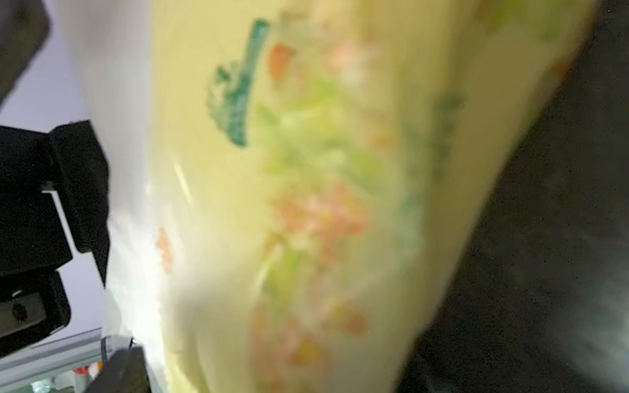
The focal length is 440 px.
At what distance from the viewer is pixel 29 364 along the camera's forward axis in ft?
1.732

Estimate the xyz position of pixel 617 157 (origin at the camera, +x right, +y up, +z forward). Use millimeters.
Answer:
(34, 5, 58)

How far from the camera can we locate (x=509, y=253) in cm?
7.2

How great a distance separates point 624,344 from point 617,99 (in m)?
0.027

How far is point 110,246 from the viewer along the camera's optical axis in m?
0.141

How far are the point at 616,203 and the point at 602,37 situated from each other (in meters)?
0.018

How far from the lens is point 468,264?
0.079 meters

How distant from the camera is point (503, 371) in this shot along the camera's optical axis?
0.256 feet

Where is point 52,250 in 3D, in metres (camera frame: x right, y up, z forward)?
(-0.093, -0.018, 0.147)

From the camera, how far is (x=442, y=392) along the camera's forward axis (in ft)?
0.297

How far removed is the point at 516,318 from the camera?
0.074 metres

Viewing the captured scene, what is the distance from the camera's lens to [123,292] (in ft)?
0.433

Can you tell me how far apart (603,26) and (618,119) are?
0.010 meters

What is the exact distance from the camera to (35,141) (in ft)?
0.491

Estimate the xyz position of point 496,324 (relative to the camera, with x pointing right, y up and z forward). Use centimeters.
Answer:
(2.7, -1.7, 7.7)
